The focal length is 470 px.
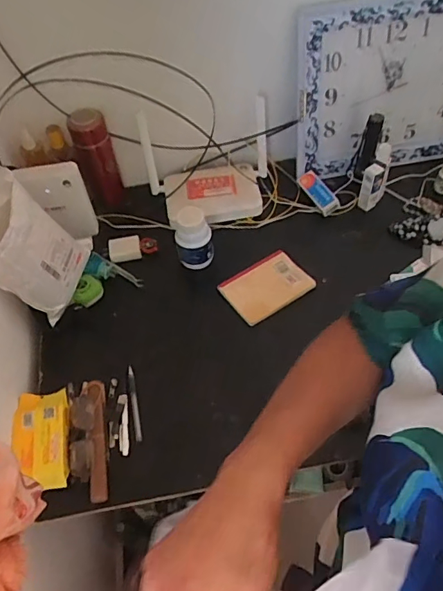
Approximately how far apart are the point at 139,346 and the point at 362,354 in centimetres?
51.2

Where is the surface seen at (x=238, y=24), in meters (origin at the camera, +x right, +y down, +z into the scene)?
(0.029, -0.458, 0.829)

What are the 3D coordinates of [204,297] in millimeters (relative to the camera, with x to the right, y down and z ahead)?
(-32, 5, 870)

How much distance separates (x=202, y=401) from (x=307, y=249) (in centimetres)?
39.0

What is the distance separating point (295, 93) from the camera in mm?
948

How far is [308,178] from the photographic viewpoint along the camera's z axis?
40.42 inches

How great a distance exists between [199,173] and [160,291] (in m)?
0.288

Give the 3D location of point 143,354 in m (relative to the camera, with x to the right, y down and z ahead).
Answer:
(-0.134, 0.101, 0.801)

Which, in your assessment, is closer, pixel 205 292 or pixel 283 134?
pixel 205 292

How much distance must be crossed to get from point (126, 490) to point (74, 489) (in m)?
0.072

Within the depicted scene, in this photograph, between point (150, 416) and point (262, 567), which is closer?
point (262, 567)

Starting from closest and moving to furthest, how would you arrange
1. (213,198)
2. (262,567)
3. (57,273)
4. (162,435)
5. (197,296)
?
(262,567) < (162,435) < (57,273) < (197,296) < (213,198)

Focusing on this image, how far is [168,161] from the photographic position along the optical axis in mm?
1030

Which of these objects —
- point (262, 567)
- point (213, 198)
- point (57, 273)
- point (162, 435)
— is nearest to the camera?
point (262, 567)

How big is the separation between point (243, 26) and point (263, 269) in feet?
1.357

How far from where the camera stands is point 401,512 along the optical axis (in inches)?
10.67

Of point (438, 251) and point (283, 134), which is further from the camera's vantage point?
point (283, 134)

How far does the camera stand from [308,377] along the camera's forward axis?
14.11 inches

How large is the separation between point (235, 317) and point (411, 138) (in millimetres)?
568

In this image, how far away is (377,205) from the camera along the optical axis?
99.3 centimetres

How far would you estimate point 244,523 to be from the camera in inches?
10.56

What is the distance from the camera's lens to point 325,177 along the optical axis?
1038 millimetres

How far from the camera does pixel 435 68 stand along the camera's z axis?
94.2 cm
